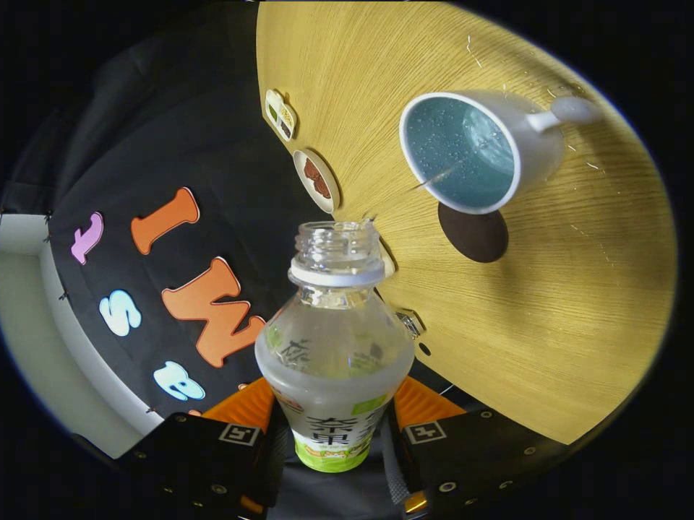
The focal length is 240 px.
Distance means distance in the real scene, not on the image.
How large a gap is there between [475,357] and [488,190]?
413mm

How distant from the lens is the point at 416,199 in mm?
302

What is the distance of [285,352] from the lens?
2.98 inches

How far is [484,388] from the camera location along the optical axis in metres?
0.40

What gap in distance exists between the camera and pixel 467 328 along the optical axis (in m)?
0.36

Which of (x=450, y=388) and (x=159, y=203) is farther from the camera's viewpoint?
(x=450, y=388)

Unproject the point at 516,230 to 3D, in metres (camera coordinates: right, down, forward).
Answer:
(0.163, -0.035, 0.183)

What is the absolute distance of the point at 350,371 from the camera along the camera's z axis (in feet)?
0.23

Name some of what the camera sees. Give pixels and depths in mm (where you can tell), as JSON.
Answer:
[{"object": "dark round coaster", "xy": [476, 232], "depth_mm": 234}, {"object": "green label", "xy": [333, 458]}]

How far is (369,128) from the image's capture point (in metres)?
0.28

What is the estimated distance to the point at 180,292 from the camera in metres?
0.66

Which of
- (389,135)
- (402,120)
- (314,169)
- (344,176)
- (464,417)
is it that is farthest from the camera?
(314,169)

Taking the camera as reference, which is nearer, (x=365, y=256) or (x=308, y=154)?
(x=365, y=256)

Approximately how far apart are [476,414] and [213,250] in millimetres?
795

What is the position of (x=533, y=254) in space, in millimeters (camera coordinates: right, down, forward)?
(181, -9, 177)

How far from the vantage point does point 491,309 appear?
0.28 m

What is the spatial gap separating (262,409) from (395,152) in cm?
32.0

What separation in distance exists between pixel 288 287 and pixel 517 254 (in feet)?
2.13
